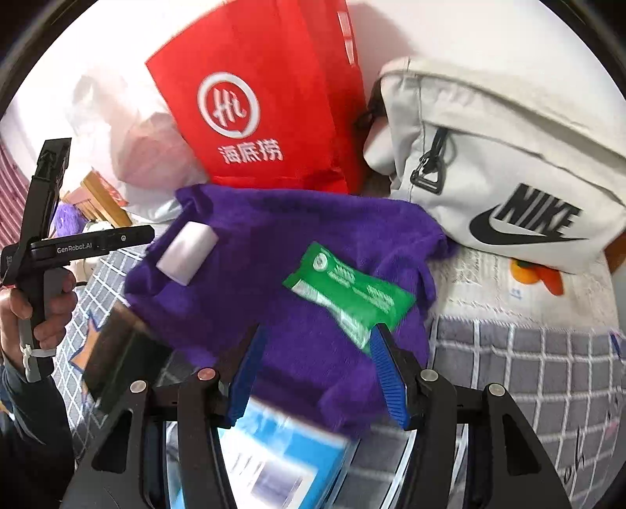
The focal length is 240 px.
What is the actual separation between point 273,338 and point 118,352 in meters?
0.168

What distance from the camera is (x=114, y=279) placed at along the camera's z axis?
33.5cm

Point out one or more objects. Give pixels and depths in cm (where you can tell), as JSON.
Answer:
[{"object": "blue box", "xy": [274, 458], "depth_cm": 10.6}, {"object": "orange toy", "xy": [540, 276]}, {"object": "white Nike bag", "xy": [508, 176], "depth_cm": 14.2}]

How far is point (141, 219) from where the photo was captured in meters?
0.404

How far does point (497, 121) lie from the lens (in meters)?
0.125

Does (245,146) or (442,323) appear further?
(245,146)

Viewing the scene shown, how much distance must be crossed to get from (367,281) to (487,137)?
6.42 inches

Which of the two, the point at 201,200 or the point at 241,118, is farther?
the point at 201,200

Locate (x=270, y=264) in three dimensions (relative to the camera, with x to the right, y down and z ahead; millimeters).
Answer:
(-53, -3, 263)

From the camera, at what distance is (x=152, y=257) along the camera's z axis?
10.79 inches

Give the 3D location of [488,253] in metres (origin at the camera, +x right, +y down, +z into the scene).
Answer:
(0.185, -0.014, 0.214)

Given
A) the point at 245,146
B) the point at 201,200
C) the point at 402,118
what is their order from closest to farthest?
the point at 402,118
the point at 245,146
the point at 201,200

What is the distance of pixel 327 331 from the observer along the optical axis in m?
0.204

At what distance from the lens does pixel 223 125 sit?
23.1 cm

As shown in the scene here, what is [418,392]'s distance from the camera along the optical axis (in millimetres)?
68

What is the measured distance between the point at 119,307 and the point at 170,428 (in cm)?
14.6

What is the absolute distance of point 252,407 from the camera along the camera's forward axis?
0.128m

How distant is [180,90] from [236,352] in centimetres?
30.2
